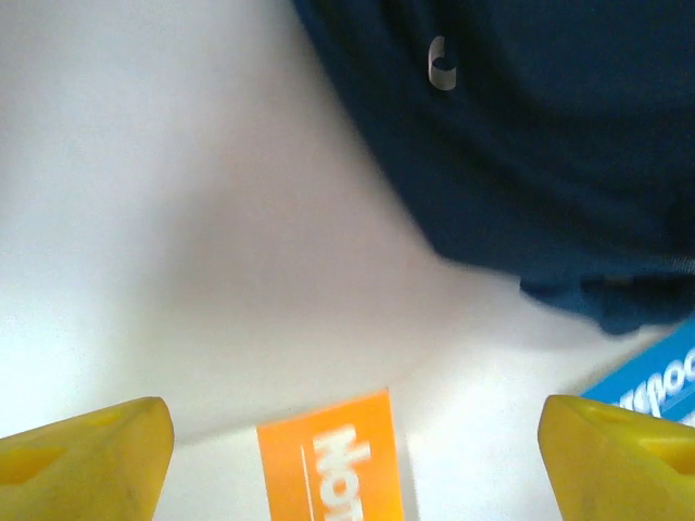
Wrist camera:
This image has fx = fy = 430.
### What's the z-distance of the spot at pixel 418,153 from the camera? (Unit: centimeters)
15.5

### What's the z-distance of the bag @ 521,141 from the camera? (Unit: centimeters)
16.1

### If I'm looking through this camera, how far away is the spot at pixel 388,181? (Unit: centimeters)
18.8

### Checking: how far is the bag @ 521,141 from the orange notebook @ 332,467? (Unit: centimeters)
15.9

### How far away does the spot at pixel 389,145 sit from the point where this was shot? (Unit: centimeters)
16.2

